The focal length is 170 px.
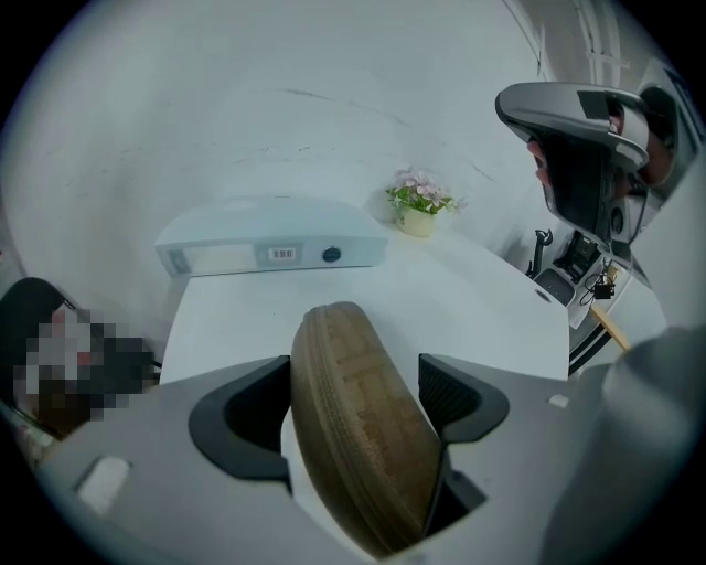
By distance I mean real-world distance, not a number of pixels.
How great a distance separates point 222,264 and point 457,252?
56.4cm

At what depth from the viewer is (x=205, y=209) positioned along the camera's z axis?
215 millimetres

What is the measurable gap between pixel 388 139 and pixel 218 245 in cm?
47.7

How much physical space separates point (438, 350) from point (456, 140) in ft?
2.288

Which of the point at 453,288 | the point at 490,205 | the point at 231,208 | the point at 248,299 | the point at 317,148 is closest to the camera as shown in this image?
the point at 248,299

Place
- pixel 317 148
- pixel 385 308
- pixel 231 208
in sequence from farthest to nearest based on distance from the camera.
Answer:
pixel 317 148, pixel 231 208, pixel 385 308

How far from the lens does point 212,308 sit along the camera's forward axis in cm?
15.0

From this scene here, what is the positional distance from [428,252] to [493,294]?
0.608ft

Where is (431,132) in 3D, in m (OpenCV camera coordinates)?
(0.244, -0.470, 0.395)

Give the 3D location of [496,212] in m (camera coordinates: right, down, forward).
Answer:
(0.873, -0.424, 0.797)

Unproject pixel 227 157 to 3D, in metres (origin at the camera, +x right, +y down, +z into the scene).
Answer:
(-0.270, -0.264, 0.253)

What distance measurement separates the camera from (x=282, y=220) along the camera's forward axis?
0.733ft

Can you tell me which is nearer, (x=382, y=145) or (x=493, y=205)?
(x=382, y=145)

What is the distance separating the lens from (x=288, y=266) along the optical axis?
217mm

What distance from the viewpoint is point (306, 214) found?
25.8 cm

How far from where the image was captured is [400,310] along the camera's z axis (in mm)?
214

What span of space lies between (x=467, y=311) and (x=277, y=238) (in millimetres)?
301

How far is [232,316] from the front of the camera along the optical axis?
15.1 cm

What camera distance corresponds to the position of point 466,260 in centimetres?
42.5

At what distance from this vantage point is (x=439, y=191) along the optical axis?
38.1 cm

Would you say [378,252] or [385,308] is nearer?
[385,308]

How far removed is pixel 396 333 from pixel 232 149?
1.514 feet

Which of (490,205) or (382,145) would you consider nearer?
(382,145)
